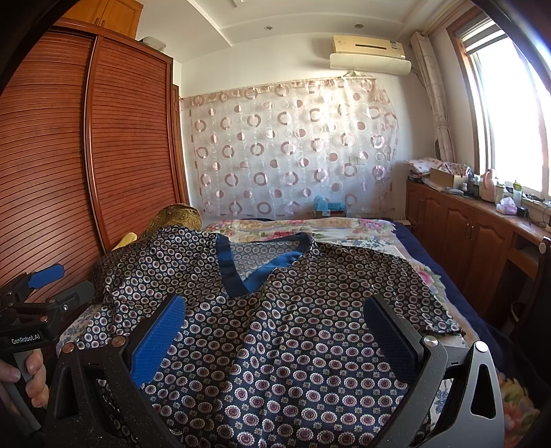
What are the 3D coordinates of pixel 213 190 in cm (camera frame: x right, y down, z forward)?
(-69.2, -50.1, 227.3)

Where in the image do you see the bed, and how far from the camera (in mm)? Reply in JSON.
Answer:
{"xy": [344, 231], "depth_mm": 1293}

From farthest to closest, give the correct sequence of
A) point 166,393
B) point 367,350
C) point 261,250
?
point 261,250 → point 367,350 → point 166,393

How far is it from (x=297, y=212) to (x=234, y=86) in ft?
5.053

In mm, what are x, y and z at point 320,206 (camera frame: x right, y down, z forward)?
(431, -273, 2029)

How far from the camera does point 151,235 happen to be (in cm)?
44.8

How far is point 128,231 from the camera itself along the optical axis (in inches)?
35.34

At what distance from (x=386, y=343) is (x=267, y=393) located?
0.169 metres

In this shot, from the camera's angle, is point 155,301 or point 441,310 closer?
point 441,310

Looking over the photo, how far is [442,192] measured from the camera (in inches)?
48.72

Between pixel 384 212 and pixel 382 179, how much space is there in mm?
338

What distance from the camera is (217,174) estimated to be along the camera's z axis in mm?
2207

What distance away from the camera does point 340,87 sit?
1.676 m

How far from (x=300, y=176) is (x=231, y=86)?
124.5cm

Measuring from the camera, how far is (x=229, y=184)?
2.220 m

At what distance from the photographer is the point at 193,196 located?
2.341 meters

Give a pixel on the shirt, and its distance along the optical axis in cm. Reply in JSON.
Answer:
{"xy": [282, 331], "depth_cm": 27.0}

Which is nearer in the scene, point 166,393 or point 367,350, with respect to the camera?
point 166,393

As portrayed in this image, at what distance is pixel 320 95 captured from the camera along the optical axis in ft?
5.736
